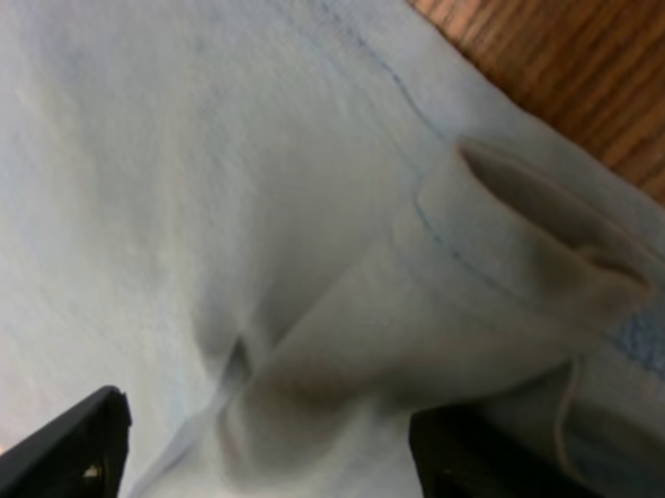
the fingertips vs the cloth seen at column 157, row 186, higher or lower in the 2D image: lower
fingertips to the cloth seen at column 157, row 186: 2.7 cm to the left, 3.9 cm up and 3.3 cm forward
